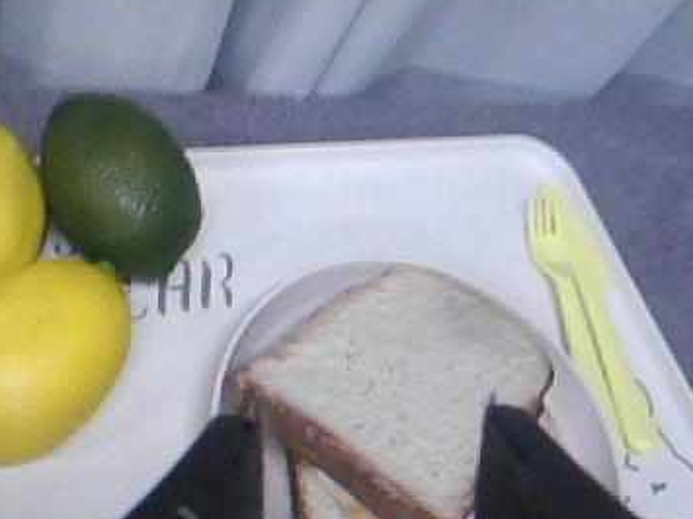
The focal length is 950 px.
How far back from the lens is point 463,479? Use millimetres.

385 mm

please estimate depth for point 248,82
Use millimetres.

546 mm

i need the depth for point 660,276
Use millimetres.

591 mm

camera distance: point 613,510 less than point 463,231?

yes

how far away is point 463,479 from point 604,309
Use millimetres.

200 mm

